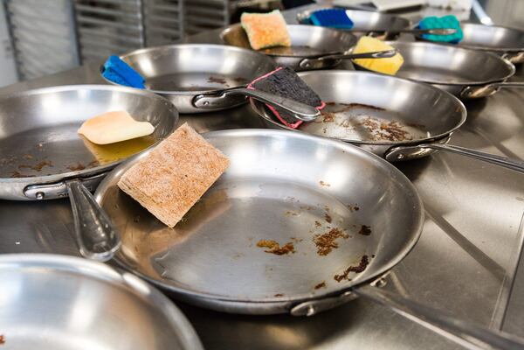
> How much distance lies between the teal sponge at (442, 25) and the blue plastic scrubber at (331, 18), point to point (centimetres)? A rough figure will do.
That's roughly 25 centimetres.
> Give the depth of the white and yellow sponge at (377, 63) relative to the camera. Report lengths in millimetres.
About 1427 millimetres from the camera.
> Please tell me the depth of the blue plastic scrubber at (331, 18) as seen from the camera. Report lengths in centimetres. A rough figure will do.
170 centimetres, roughly.
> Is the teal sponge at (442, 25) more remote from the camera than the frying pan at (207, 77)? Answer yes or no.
Yes.
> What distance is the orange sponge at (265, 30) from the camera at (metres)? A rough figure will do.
It's roughly 1.54 metres from the lens.
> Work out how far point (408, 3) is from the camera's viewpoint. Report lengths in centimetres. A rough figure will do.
I'd say 216 centimetres.
